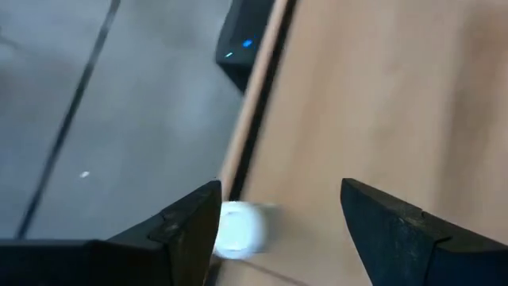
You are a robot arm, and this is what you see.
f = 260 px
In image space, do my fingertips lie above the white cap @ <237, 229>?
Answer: yes
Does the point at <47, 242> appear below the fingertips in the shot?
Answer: yes
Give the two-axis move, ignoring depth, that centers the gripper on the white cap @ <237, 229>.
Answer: left 2.6 centimeters, down 8.4 centimeters
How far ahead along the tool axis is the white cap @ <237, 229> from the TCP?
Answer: roughly 8.3 centimeters
